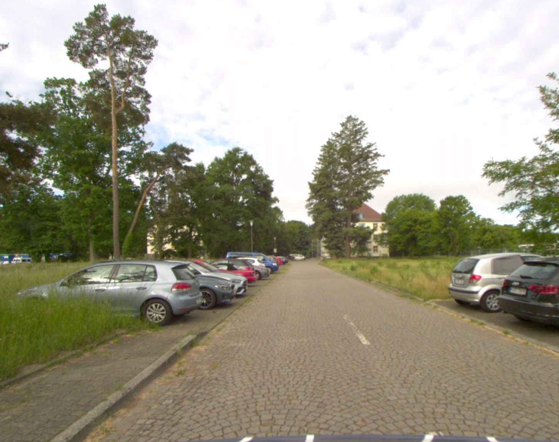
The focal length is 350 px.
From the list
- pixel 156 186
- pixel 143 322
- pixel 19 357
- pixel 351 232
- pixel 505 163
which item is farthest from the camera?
pixel 351 232

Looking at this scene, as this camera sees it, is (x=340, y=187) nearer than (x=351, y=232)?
No

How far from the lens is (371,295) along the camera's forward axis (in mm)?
13435

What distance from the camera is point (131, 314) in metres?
7.79

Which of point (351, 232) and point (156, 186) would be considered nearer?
point (156, 186)

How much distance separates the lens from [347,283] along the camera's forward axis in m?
18.5

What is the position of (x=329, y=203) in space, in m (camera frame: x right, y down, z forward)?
(10.76, -3.27, 72.57)

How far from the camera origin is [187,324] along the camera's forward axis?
8900 millimetres

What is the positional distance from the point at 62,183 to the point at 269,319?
176 ft

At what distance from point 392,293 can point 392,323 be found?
6.78 m

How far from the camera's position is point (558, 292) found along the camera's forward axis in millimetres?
5666

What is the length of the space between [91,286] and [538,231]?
46.6 ft

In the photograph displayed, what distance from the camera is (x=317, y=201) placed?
7731 cm

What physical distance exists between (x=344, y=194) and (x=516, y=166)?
56050 millimetres

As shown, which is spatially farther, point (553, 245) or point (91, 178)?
point (91, 178)

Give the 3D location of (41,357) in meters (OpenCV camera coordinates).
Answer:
(-3.19, 1.86, 4.93)

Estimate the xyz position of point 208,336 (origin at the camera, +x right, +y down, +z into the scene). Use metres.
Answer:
(-1.47, 2.48, 7.47)

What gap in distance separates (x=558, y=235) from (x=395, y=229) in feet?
228

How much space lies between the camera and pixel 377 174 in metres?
67.2

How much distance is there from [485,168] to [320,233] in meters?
61.4

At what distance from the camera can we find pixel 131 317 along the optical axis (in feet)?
23.3

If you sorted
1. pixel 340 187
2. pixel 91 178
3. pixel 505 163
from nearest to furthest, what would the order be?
pixel 505 163 → pixel 91 178 → pixel 340 187

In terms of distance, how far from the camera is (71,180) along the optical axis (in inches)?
2117
